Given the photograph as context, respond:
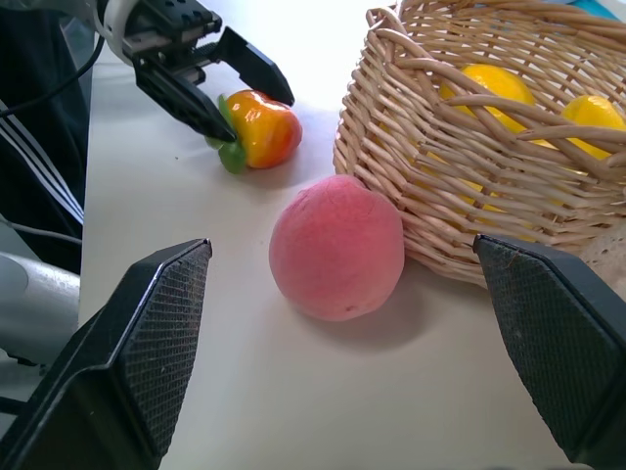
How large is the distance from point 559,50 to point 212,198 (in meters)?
0.273

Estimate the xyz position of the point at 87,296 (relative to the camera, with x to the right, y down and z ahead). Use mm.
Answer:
(-125, 35, 218)

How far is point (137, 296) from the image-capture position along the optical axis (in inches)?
2.59

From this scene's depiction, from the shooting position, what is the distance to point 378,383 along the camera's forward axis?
0.635ft

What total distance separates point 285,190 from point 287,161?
34mm

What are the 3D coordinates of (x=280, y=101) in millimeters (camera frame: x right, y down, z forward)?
(-22, -106, 306)

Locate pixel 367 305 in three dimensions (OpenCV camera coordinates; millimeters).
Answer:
(29, 35, 189)

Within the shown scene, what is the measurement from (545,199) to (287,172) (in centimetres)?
18.0

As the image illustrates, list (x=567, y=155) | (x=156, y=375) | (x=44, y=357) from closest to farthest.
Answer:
(x=156, y=375)
(x=567, y=155)
(x=44, y=357)

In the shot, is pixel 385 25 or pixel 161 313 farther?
pixel 385 25

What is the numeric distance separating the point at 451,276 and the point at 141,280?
0.598ft

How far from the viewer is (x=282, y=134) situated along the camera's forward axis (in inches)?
10.72

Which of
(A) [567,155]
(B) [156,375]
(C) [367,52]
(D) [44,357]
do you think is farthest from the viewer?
(D) [44,357]

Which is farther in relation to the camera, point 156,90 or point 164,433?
point 156,90

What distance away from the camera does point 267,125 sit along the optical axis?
265 millimetres

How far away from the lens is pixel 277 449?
170 millimetres

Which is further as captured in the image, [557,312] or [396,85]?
[396,85]

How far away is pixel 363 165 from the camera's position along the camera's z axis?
0.229 metres

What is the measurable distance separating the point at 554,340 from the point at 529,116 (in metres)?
0.106

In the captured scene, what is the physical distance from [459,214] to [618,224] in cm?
6.5

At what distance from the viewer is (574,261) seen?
0.240 feet

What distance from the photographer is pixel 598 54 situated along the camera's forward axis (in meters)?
0.259

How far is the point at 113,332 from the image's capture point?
2.34 inches
